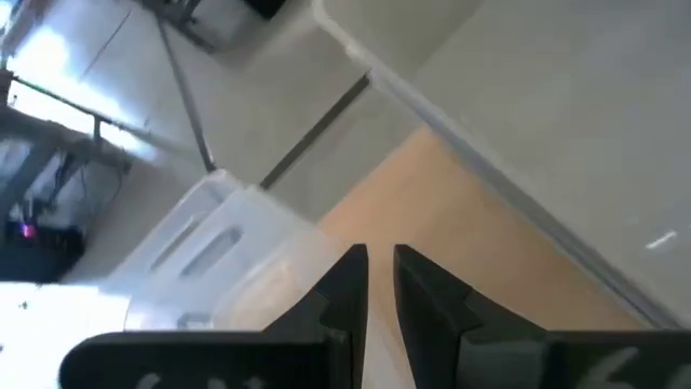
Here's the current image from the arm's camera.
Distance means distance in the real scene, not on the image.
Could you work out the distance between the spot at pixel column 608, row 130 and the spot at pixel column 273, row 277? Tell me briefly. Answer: Somewhere around 23.2 cm.
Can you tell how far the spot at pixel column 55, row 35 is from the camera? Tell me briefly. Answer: Somewhere near 303.6 cm.
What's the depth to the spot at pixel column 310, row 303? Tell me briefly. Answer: I'd say 6.8 cm.
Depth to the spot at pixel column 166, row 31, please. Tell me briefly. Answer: 274.7 cm, roughly.
